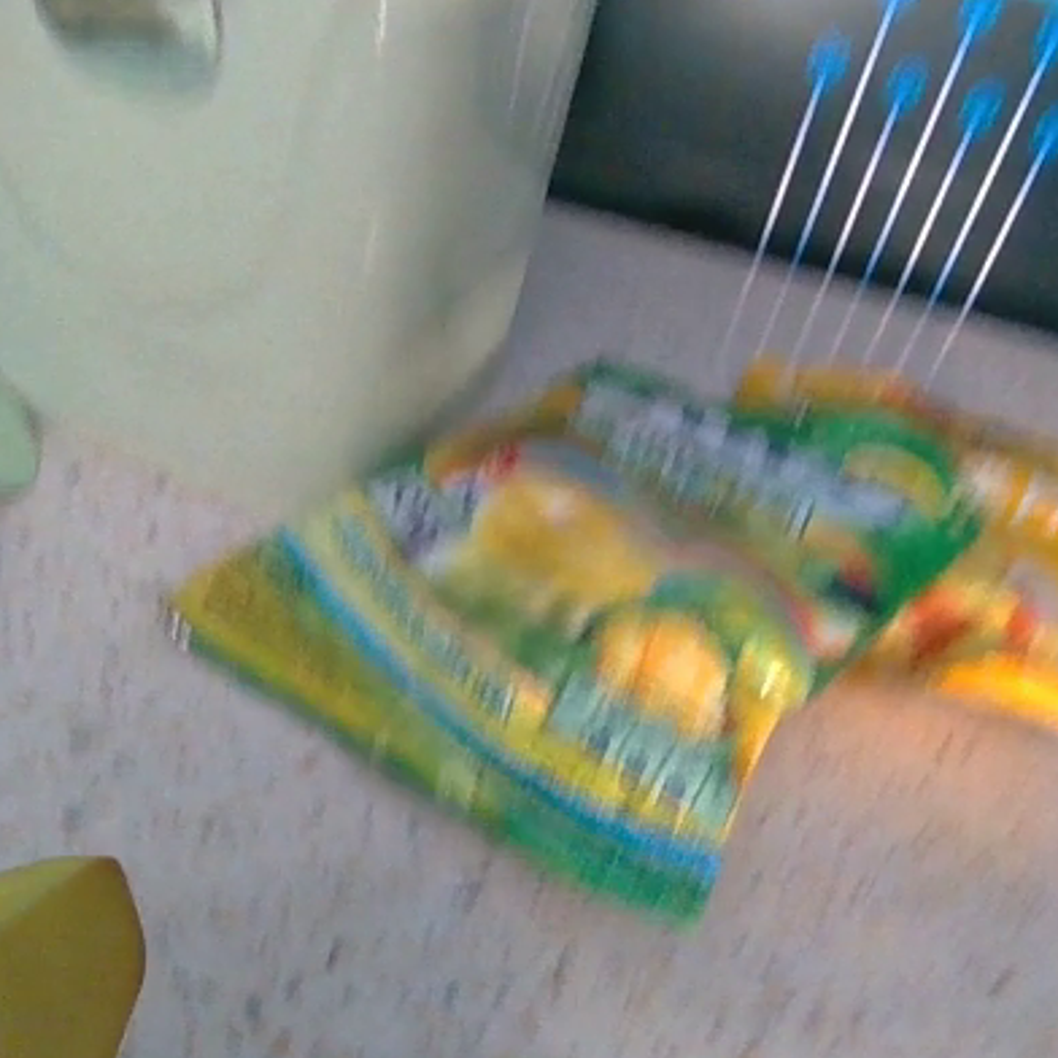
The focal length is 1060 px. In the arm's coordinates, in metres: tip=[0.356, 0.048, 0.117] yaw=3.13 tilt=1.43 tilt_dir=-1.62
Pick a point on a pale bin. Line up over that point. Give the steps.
Pale bin: pixel (238, 133)
Where the gripper would land: below the picture
Error right in the picture ≈ -0.087 m
Error up in the picture ≈ 0.158 m
Picture right, in the arm's axes = (cos(yaw), sin(yaw)) = (cos(3.13), sin(3.13)) = (-1.000, 0.012)
Picture up, in the arm's axes = (-sin(yaw), cos(yaw)) = (-0.012, -1.000)
Move = error right · picture right + error up · picture up = -0.087 · (-1.000, 0.012) + 0.158 · (-0.012, -1.000) = (0.085, -0.159) m
New position = tip + move = (0.356, 0.048) + (0.085, -0.159) = (0.441, -0.111) m
Distance to move = √(0.085² + (-0.159)²) = 0.180 m
Already lined up (within 0.02 m)? 0.180 ≥ 0.02, so no
